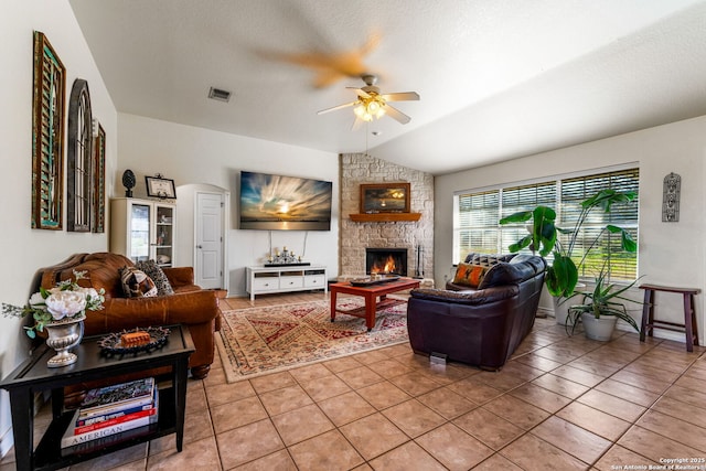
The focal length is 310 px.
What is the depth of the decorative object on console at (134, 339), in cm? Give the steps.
Edge pixels: (98, 343), (169, 334)
Real size ≈ 39.1 cm
Size in the image = √((169 − 98)² + (343 − 334)²) = 72 px
Distance = focal length × real size / size in the image = 310 × 39.1 / 72 = 168.3 cm
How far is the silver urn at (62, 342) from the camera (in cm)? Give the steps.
Edge pixels: (64, 320), (64, 366)
Real size ≈ 22.0 cm
Size in the image = 366 − 320 = 46 px
Distance = focal length × real size / size in the image = 310 × 22.0 / 46 = 148.3 cm
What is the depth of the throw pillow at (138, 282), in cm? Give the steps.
Edge pixels: (121, 285), (155, 285)
Real size ≈ 26.9 cm
Size in the image = 155 − 121 = 34 px
Distance = focal length × real size / size in the image = 310 × 26.9 / 34 = 245.3 cm
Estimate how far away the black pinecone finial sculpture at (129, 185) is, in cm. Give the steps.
Edge pixels: (128, 168), (128, 197)
Real size ≈ 39.4 cm
Size in the image = 197 − 168 = 29 px
Distance = focal length × real size / size in the image = 310 × 39.4 / 29 = 421.2 cm
